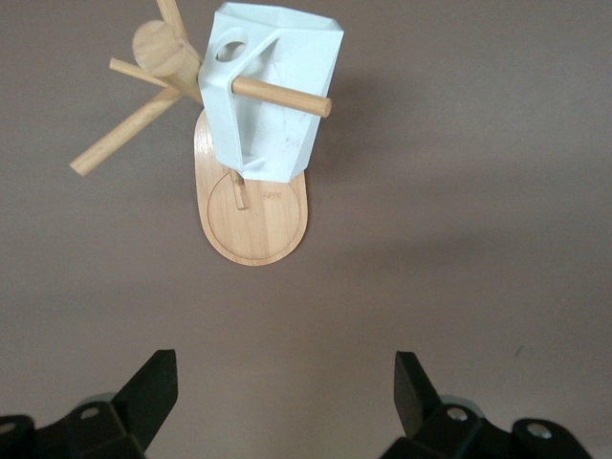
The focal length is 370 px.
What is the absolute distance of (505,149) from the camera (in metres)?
0.474

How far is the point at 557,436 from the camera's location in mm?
93

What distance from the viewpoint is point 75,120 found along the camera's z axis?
0.457m

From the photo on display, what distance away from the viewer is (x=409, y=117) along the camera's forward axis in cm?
46.4

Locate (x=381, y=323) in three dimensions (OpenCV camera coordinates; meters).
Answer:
(0.101, 0.126, 0.518)

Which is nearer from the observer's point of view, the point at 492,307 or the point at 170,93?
the point at 170,93

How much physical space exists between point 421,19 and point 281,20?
31.0 centimetres

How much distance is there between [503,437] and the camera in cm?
10.2

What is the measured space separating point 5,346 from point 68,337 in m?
0.089

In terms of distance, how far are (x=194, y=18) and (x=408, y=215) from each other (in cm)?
35.7

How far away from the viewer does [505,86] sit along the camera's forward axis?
0.459m

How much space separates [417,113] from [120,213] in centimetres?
40.1

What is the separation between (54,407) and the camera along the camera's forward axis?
21.09 inches

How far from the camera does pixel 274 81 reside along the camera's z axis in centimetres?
20.8

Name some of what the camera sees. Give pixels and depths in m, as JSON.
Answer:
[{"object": "cup", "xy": [296, 62], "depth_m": 0.208}]

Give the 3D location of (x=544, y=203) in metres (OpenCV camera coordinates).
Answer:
(0.313, -0.040, 0.488)

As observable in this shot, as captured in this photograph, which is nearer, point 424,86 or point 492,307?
point 424,86

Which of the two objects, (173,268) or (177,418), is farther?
(177,418)
